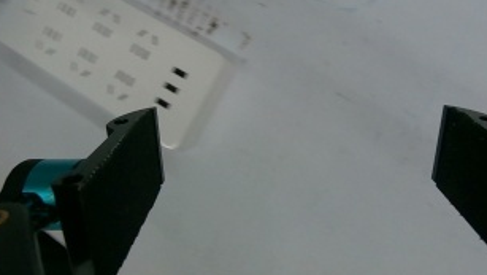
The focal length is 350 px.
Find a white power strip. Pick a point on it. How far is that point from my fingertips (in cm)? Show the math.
Where the fingertips would meet: pixel (288, 124), depth ≈ 11.2 cm
White power strip: pixel (88, 35), depth ≈ 28.8 cm
Ahead = object depth - fingertip depth = 28.8 - 11.2 = 17.6 cm
Right of the fingertips ≈ -15.4 cm
Down from the fingertips ≈ -6.4 cm
Total distance = √(ahead² + right² + down²) = √(17.6² + (-15.4)² + (-6.4)²) = 24.2 cm
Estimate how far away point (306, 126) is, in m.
0.28
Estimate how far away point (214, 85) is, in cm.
27.6
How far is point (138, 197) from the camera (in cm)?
8.6
